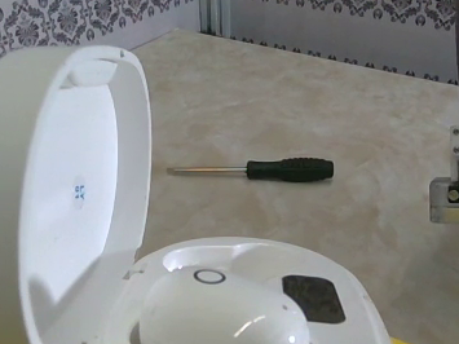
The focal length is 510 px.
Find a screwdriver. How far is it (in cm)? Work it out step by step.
Pixel: (301, 168)
Opposite edges: (167, 170), (332, 170)
Size in pixels = 332 - 167 = 165 px
Real size ≈ 14.5 cm
Depth = focal length × real size / size in pixels = 510 × 14.5 / 165 = 44.8 cm
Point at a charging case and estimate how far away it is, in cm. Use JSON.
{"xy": [48, 285], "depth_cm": 6.7}
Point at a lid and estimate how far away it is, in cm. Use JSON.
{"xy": [48, 172], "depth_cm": 7.2}
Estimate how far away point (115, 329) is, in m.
0.062
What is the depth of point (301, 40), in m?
0.789
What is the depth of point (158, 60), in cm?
68.6
